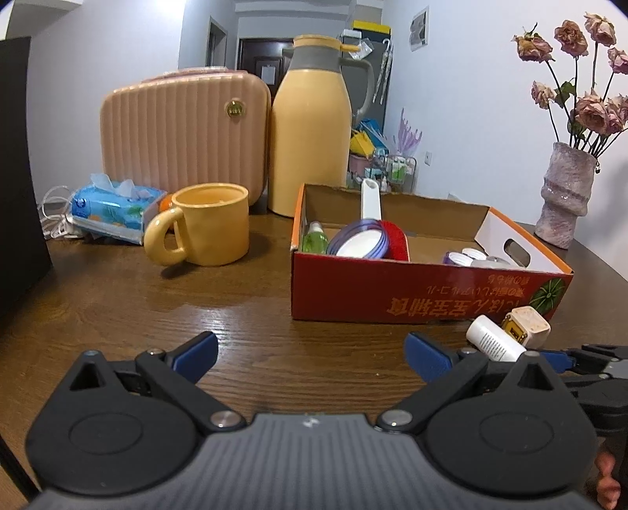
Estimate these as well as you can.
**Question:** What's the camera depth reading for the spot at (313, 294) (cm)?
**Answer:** The camera is 25 cm from the spot at (313, 294).

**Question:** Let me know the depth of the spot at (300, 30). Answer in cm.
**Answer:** Looks like 344 cm.

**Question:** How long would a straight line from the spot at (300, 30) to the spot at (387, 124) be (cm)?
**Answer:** It's about 250 cm.

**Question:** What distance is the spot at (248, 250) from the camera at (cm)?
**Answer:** I'd say 38 cm.

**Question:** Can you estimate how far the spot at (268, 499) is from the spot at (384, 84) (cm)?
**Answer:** I get 317 cm.

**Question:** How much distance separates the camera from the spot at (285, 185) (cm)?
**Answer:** About 46 cm from the camera.

